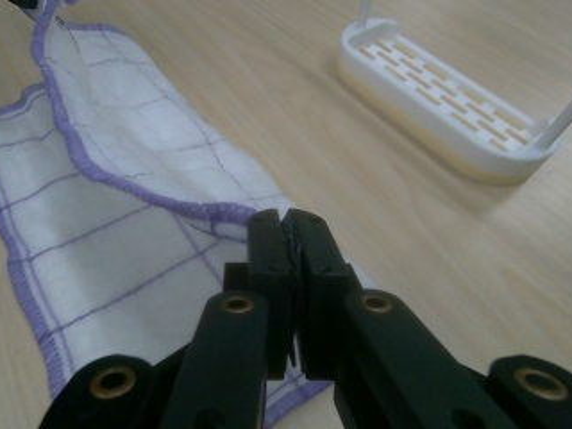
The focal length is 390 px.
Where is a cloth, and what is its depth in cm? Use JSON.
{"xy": [113, 260], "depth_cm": 21.0}
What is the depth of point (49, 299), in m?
0.197
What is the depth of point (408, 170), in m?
0.251
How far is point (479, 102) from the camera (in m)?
0.272
